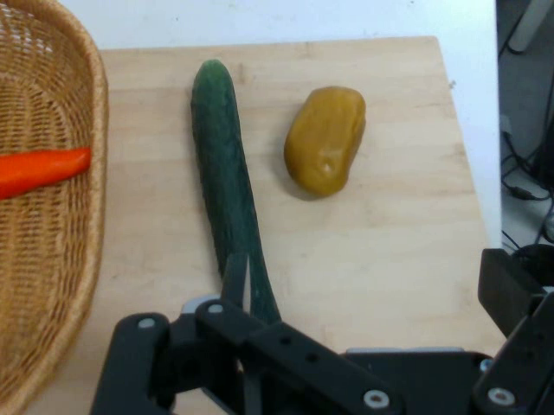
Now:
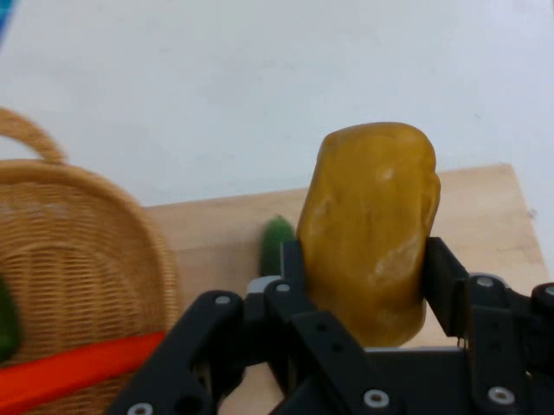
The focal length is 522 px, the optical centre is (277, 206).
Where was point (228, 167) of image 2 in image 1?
[171, 26]
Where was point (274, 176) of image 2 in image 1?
[216, 37]
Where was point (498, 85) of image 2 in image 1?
out of view
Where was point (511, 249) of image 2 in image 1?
[428, 106]
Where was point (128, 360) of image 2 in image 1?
[57, 168]
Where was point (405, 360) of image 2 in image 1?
on the gripper
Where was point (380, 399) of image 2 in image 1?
on the gripper
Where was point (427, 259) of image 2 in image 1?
moved
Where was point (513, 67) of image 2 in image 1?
out of view
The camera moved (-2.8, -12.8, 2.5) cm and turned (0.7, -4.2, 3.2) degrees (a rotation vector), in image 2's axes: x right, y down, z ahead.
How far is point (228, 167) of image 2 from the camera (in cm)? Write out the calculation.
In image 1: (171, 26)
Lens distortion: small
With the camera's turn undone = (171, 26) rotated by (-0.7, 4.2, -3.2) degrees = (201, 40)
Shift in y = 40 - 167 = -127 px
Pixels from centre = 40 - 206 = -166 px
Depth = (focal length · move down - pixels from centre · move ahead) / shift = (522 · (-12.8) - (-166) · 2.5) / (-127) = (-6681.6 - (-415)) / (-127) = -6266.6 / (-127) = 49.3 cm
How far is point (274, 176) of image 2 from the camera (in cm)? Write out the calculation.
In image 1: (216, 37)
Lens distortion: small
With the camera's turn undone = (216, 37) rotated by (-0.7, 4.2, -3.2) degrees = (246, 48)
Shift in y = 48 - 176 = -128 px
Pixels from centre = 48 - 206 = -158 px
Depth = (focal length · move down - pixels from centre · move ahead) / shift = (522 · (-12.8) - (-158) · 2.5) / (-128) = (-6681.6 - (-395)) / (-128) = -6286.6 / (-128) = 49.1 cm
